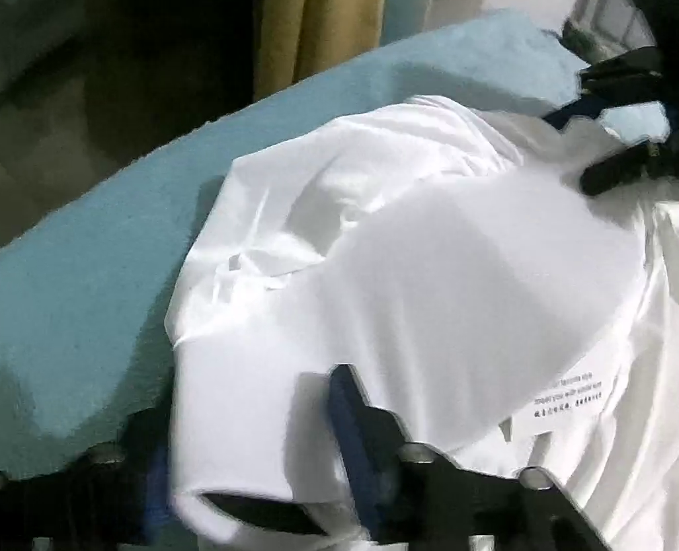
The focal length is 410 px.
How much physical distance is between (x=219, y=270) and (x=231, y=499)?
7.4 centimetres

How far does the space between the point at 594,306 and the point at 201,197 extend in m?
0.17

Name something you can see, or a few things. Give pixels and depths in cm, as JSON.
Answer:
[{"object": "white garment", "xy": [432, 301], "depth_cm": 14.3}, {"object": "teal cover", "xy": [35, 328], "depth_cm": 11.4}]

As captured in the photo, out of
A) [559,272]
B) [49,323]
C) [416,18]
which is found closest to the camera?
[49,323]

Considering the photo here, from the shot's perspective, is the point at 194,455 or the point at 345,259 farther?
the point at 345,259

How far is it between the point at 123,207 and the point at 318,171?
0.08m

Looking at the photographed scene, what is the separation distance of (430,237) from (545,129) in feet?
0.46

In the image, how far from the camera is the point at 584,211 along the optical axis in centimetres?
19.2

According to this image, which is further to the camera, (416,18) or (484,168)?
(416,18)

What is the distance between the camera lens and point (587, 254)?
6.67 inches

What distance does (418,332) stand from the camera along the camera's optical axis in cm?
13.5

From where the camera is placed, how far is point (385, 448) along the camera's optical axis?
7.9 centimetres

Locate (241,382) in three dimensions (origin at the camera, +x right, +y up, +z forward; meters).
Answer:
(-0.027, -0.031, 0.111)

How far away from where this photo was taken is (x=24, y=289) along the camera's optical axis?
0.12 metres

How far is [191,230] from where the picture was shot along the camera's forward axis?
0.15 metres

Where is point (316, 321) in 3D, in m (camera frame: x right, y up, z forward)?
(-0.007, -0.015, 0.135)

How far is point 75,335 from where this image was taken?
117 millimetres

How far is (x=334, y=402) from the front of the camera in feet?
0.35
